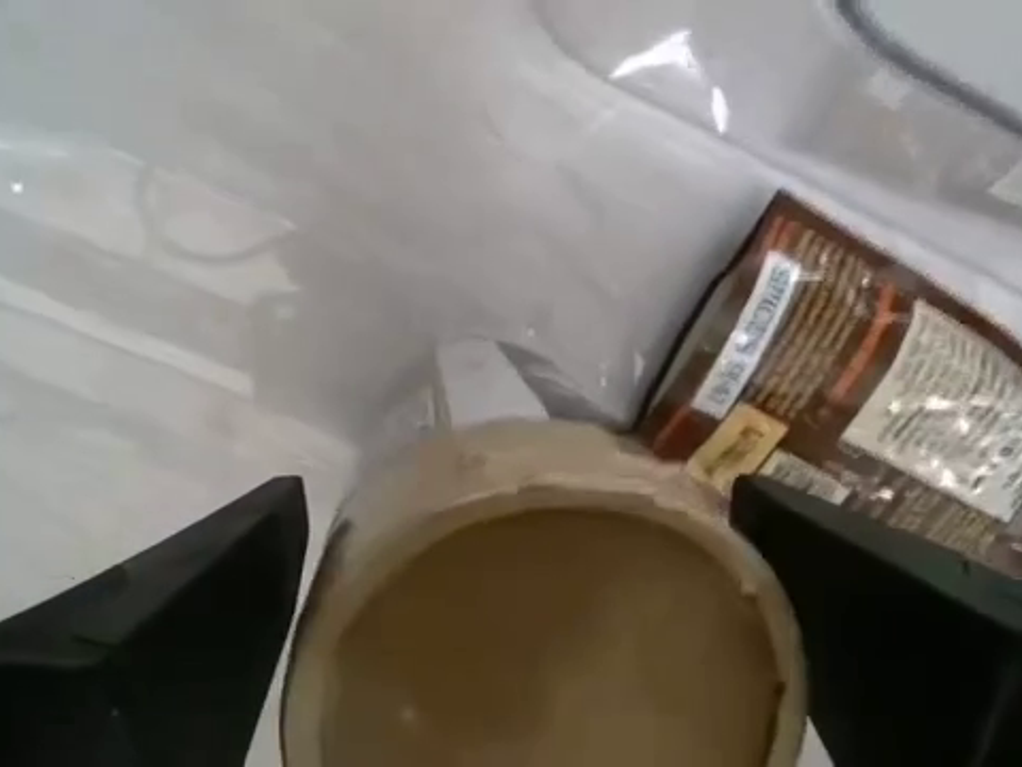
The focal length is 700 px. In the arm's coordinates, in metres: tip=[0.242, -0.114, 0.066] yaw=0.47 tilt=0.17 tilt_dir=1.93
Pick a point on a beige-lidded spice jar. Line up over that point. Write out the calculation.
Beige-lidded spice jar: at (546, 621)
Where the gripper would land: (522, 504)
Gap right in the image ≈ 0.002 m
Gap up in the image ≈ -0.013 m
Image right, in the arm's axes = (cos(yaw), sin(yaw)) = (cos(0.47), sin(0.47)) = (0.892, 0.453)
Image up, in the arm's axes = (-sin(yaw), cos(yaw)) = (-0.453, 0.892)
Move = gap right · image right + gap up · image up = 0.002 · (0.892, 0.453) + (-0.013) · (-0.453, 0.892) = (0.008, -0.011) m
New position = tip + move = (0.242, -0.114) + (0.008, -0.011) = (0.250, -0.125) m
Length of the move = √(0.008² + (-0.011)²) = 0.014 m
Lined up to begin with (within 0.02 m)? 0.014 < 0.02, so yes
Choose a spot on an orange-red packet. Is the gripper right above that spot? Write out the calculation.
Orange-red packet: at (876, 405)
Where the gripper would land: (522, 504)
Gap right in the image ≈ 0.102 m
Gap up in the image ≈ -0.001 m
Image right, in the arm's axes = (cos(yaw), sin(yaw)) = (cos(0.47), sin(0.47)) = (0.892, 0.453)
Image up, in the arm's axes = (-sin(yaw), cos(yaw)) = (-0.453, 0.892)
Move = gap right · image right + gap up · image up = 0.102 · (0.892, 0.453) + (-0.001) · (-0.453, 0.892) = (0.091, 0.045) m
New position = tip + move = (0.242, -0.114) + (0.091, 0.045) = (0.333, -0.069) m
Length of the move = √(0.091² + 0.045²) = 0.102 m
Lined up (within 0.02 m)? 0.102 ≥ 0.02, so no
